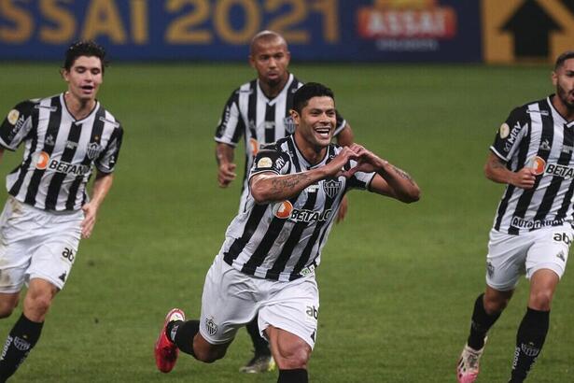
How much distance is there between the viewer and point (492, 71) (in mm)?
58937

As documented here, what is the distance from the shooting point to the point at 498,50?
60344 millimetres

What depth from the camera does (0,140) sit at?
57.8ft

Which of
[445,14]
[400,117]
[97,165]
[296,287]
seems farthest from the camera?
[445,14]

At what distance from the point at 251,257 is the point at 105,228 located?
13.7m

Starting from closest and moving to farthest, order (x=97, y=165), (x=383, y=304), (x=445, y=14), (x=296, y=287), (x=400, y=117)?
(x=296, y=287) < (x=97, y=165) < (x=383, y=304) < (x=400, y=117) < (x=445, y=14)

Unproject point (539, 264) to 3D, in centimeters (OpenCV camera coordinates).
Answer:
(170, 49, 1691)

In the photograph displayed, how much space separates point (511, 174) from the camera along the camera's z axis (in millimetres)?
17219

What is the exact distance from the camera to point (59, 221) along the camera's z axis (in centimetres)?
1762

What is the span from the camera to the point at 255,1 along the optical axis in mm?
60250

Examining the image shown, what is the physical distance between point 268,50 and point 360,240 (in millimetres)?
8646

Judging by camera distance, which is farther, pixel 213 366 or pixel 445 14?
pixel 445 14

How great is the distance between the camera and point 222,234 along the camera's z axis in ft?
93.0

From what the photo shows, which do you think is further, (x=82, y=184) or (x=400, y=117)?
(x=400, y=117)

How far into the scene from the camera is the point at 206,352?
54.1 ft

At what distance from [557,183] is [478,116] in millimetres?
29251

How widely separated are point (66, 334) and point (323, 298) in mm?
3234

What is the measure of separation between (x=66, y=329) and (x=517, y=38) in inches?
1571

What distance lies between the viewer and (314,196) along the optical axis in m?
14.9

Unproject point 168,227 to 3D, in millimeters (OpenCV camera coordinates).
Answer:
(-1378, 418, 29172)

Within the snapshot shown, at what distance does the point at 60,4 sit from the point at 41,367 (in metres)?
42.3

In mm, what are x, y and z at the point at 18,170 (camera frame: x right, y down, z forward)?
(-1903, -149, 17766)
